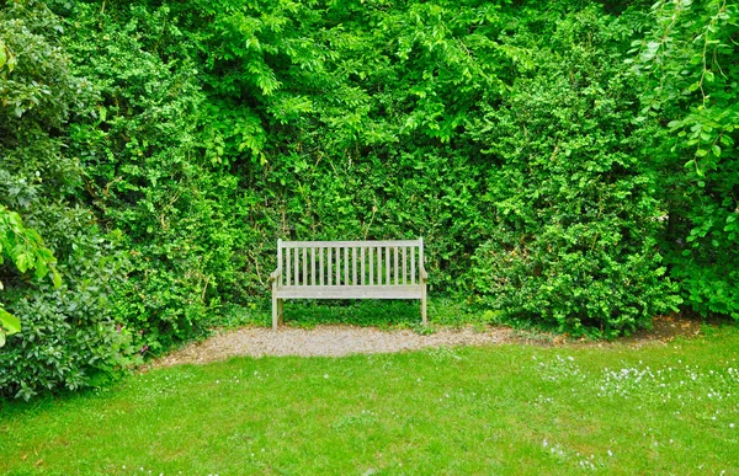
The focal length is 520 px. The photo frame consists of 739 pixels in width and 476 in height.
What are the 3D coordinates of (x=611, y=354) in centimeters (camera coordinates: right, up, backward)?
(265, -128, -563)

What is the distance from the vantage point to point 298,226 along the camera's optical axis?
7.44m

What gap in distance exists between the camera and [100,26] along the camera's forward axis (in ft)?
18.5

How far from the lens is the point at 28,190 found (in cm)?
421

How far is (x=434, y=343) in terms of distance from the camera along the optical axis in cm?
610

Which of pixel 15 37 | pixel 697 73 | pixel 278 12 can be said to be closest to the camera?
pixel 15 37

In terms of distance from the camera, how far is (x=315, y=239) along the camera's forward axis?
7.43 m

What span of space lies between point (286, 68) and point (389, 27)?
1.57m

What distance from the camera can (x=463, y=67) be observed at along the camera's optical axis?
6.77 metres

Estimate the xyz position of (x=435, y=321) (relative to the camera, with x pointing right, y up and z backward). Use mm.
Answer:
(867, -1102, -6781)

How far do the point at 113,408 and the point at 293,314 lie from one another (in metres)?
3.01

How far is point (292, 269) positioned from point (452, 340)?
8.54 ft

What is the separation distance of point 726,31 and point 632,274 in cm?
271

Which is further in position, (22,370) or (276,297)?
(276,297)

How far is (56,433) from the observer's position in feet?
13.4

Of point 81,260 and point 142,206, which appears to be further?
point 142,206

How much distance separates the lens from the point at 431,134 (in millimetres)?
7102

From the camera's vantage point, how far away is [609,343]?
236 inches

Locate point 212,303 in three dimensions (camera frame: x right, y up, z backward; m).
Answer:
(-1.95, -0.81, -6.38)

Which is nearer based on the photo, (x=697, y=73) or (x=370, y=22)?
(x=697, y=73)

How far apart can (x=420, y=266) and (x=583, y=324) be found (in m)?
2.13

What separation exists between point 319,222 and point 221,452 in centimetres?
413

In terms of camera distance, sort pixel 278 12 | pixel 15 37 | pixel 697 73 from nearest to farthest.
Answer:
pixel 15 37 → pixel 697 73 → pixel 278 12
